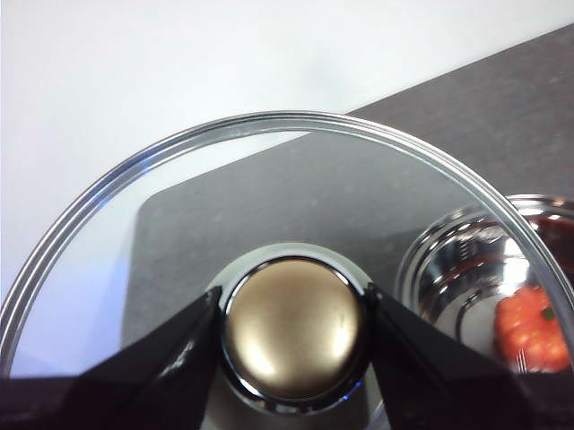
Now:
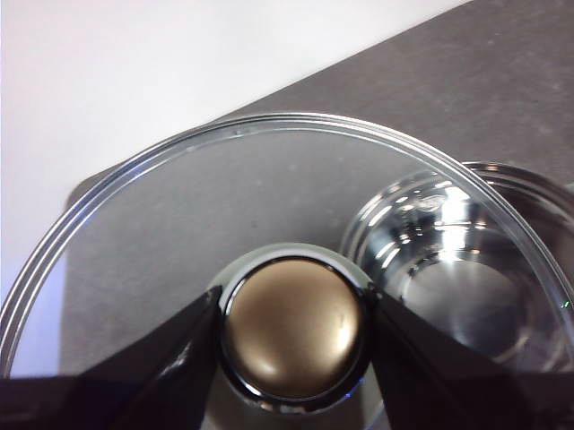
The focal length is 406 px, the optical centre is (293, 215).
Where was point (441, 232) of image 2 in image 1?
[503, 264]
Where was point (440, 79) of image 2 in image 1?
[502, 113]
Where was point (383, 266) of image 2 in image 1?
[440, 293]
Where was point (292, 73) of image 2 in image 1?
[353, 100]
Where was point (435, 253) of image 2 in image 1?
[494, 285]
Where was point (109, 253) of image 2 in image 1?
[170, 258]
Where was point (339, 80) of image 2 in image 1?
[398, 109]
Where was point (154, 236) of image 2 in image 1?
[213, 246]
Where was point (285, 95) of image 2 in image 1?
hidden
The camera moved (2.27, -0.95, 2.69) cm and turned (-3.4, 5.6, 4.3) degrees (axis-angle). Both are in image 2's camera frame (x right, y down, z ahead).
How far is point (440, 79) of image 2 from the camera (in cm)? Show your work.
Same point in image 1: (502, 113)
Lens distortion: small
Corrected for the turn = (502, 113) rotated by (3.4, -5.6, -4.3) degrees = (448, 78)
Parallax in x = 448 - 440 = 8 px, too small to triangulate
Depth by eye ≈ 70.0 cm
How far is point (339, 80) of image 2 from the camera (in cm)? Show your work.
Same point in image 1: (398, 109)
Lens distortion: small
Corrected for the turn = (398, 109) rotated by (3.4, -5.6, -4.3) degrees = (349, 79)
Parallax in x = 349 - 339 = 10 px
Pixels from centre = 349 - 293 = 56 px
Depth = (focal length * move right - pixels from centre * move ahead) / parallax = (406 * 2.27 - 56 * 2.69) / 10 = (921.62 - 150.64) / 10 = 770.98 / 10 = 77.1 cm
